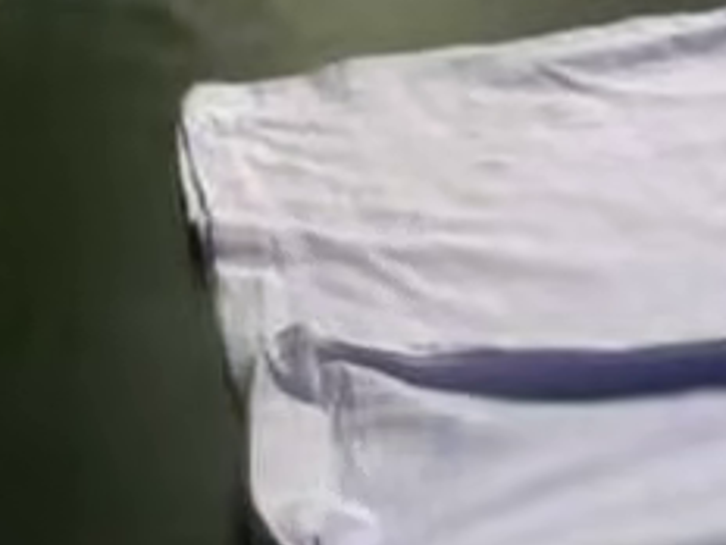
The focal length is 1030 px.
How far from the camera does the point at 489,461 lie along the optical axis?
10.57 inches

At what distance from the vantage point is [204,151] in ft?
1.378

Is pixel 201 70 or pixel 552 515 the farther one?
pixel 201 70

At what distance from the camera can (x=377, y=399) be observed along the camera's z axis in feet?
0.947

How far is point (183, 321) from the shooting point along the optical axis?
1.109ft

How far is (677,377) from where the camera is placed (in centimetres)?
29.2

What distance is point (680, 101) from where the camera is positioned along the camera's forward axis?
0.425 meters

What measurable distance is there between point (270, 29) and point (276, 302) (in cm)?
24.2

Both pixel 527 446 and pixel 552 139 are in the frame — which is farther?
pixel 552 139

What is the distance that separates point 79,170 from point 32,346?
0.119 m

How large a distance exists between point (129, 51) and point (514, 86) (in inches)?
8.01

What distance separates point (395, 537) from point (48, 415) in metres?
0.114

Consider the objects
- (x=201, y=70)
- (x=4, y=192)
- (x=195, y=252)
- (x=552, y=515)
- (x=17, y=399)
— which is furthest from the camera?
(x=201, y=70)

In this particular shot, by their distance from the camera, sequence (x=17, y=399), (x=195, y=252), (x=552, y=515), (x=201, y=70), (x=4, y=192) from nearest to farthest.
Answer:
(x=552, y=515) → (x=17, y=399) → (x=195, y=252) → (x=4, y=192) → (x=201, y=70)

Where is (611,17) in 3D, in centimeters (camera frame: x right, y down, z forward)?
(11.7, -12.1, 51.3)

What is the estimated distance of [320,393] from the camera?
293mm

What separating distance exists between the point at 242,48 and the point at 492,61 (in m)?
0.131

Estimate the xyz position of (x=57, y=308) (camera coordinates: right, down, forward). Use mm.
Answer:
(-106, 12, 348)

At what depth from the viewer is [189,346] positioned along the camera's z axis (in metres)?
0.326

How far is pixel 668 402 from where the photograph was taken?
28.5cm

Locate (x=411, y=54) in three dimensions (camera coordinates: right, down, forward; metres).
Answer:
(0.021, -0.097, 0.474)

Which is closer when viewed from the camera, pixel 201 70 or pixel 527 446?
pixel 527 446

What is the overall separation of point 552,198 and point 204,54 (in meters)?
0.221
